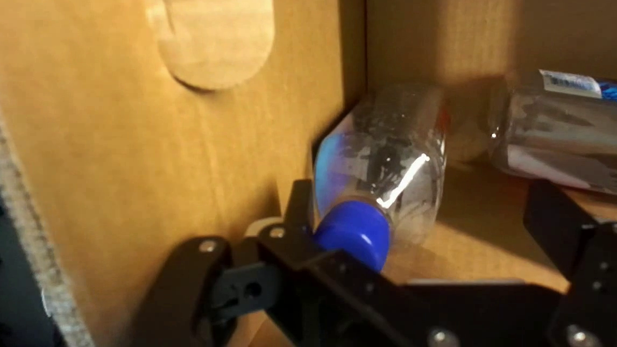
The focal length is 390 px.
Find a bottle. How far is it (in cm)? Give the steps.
Pixel: (589, 132)
Edges: (584, 188), (599, 78)
Span in the image = √((599 − 584)² + (188 − 78)²) = 111 px
Actual span ≈ 6.8 cm
Distance from the camera = focal length × actual span ÷ span in the image = 390 × 6.8 ÷ 111 = 23.9 cm
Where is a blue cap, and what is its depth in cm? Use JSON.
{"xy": [352, 230], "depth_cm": 14.2}
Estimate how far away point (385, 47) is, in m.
0.29
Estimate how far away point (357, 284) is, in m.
0.09
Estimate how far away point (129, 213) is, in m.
0.09
